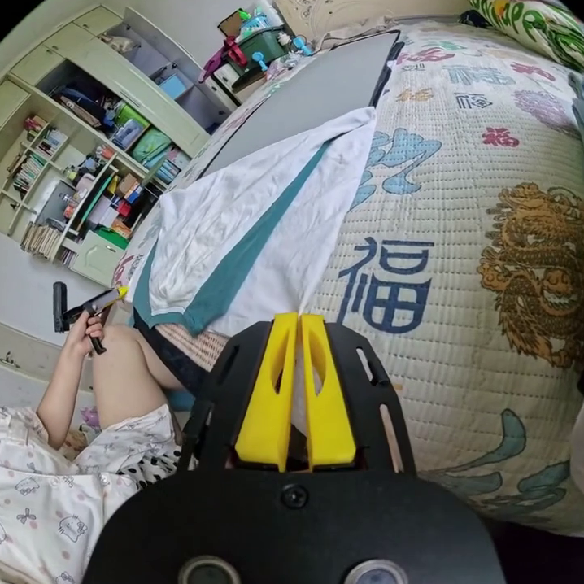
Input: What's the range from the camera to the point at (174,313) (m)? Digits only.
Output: 0.558
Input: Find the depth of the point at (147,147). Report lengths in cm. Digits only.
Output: 334.5
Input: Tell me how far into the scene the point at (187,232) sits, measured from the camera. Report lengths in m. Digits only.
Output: 0.719
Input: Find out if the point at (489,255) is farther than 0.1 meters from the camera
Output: yes
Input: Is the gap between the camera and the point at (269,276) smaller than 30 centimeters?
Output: no
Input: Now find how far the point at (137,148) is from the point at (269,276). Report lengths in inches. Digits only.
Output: 188.3
